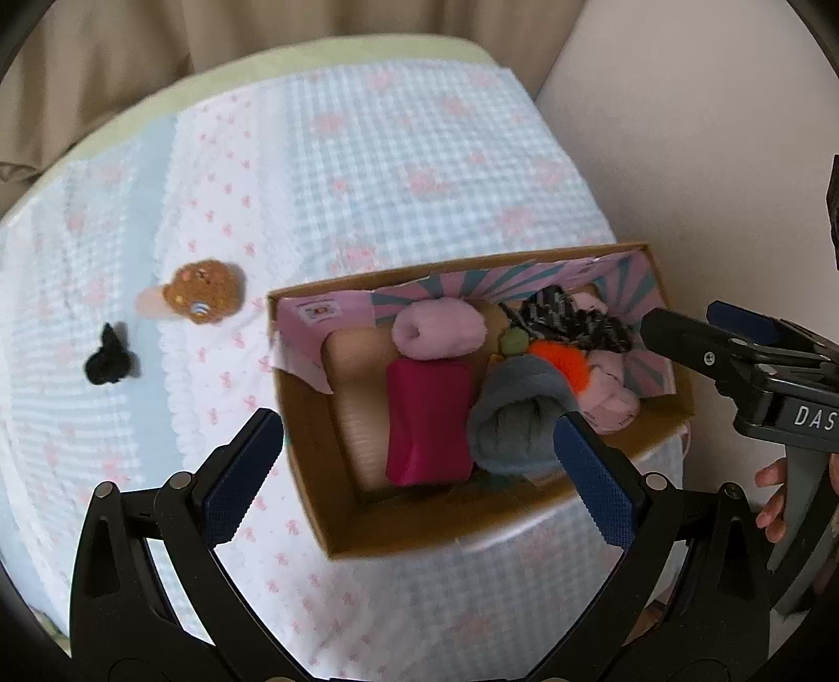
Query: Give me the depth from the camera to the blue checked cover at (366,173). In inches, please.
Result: Approximately 12.9 in
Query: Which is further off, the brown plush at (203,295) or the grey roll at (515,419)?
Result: The brown plush
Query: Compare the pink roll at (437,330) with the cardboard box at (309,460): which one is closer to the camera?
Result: The cardboard box
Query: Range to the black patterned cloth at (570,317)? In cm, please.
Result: Approximately 27.1 cm
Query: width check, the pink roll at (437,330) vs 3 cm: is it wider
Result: Yes
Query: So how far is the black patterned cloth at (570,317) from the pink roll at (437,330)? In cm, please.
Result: Approximately 13.2 cm
